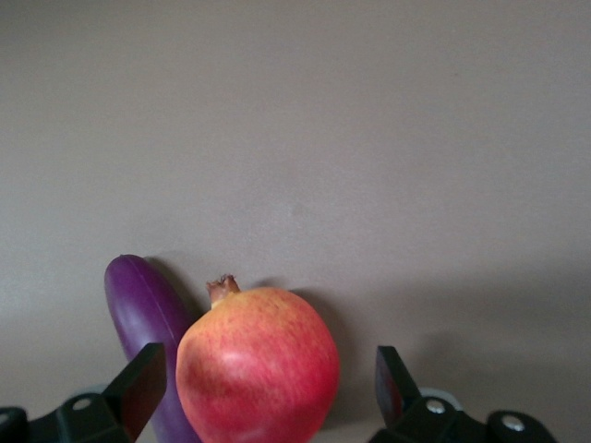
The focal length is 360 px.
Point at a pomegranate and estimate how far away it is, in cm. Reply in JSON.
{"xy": [257, 360], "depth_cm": 14.3}
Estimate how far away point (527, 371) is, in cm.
17.6
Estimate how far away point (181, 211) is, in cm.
23.9
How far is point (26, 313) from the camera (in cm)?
26.9
